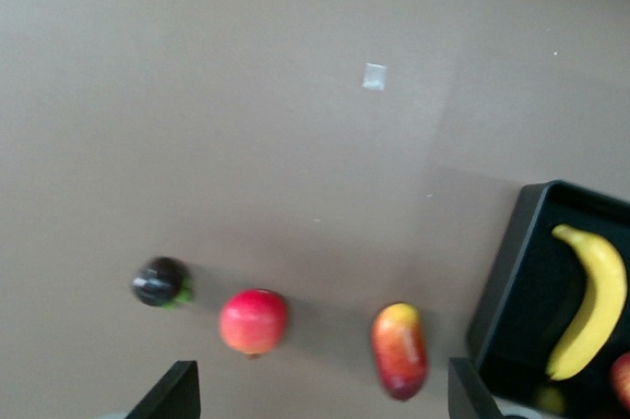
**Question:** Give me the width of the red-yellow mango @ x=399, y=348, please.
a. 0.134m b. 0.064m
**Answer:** b. 0.064m

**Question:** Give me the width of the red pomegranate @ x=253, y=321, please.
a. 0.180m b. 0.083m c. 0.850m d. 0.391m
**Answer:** b. 0.083m

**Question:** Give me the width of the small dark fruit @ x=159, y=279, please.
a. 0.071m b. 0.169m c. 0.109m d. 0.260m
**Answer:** a. 0.071m

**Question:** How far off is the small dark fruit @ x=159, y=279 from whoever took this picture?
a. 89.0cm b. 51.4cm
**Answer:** b. 51.4cm

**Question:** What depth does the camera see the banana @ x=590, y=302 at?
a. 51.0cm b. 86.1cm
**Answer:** a. 51.0cm

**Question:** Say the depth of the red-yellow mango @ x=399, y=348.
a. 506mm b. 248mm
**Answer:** a. 506mm

